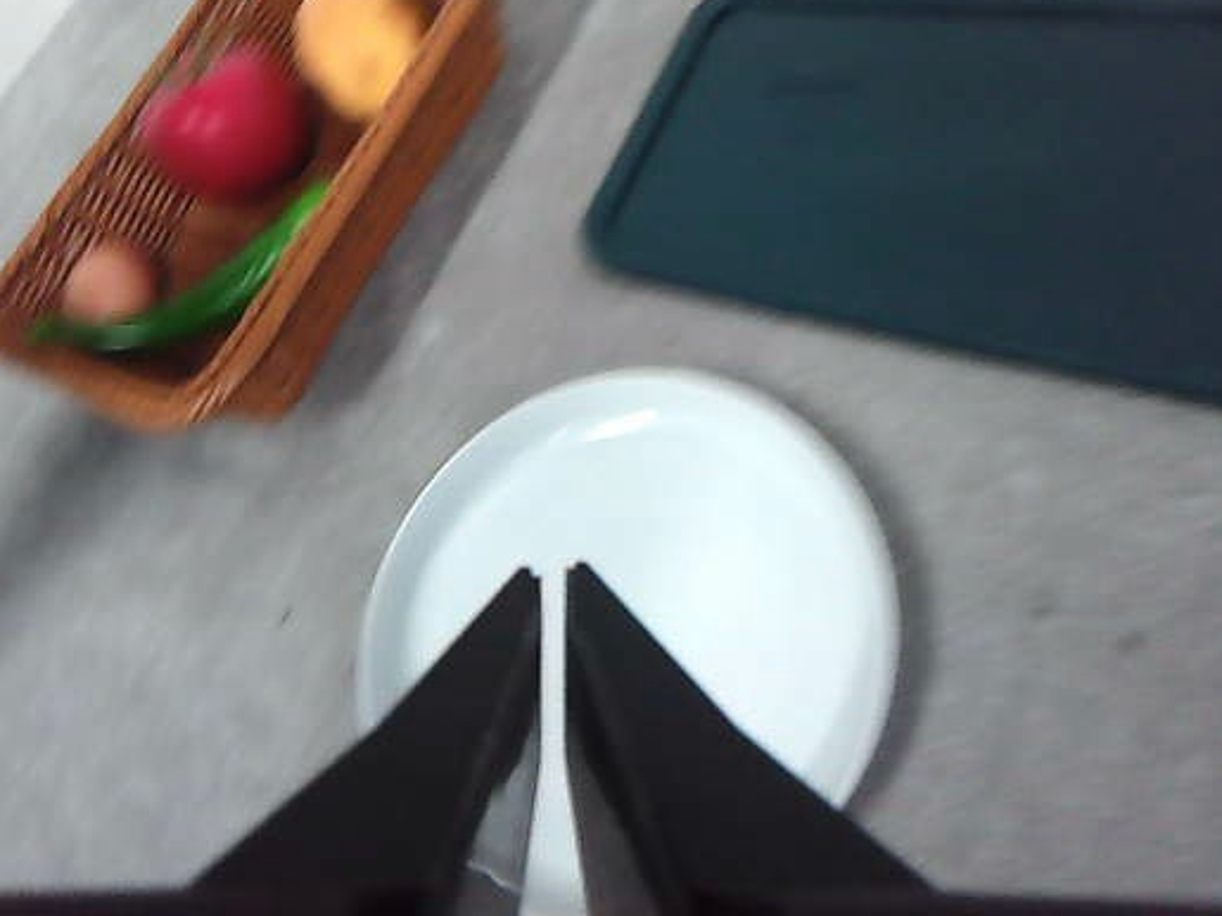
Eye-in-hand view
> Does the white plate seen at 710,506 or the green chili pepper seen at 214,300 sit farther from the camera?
the green chili pepper
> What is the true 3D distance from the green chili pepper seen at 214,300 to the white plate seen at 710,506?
~0.260 m
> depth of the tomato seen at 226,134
~0.529 m
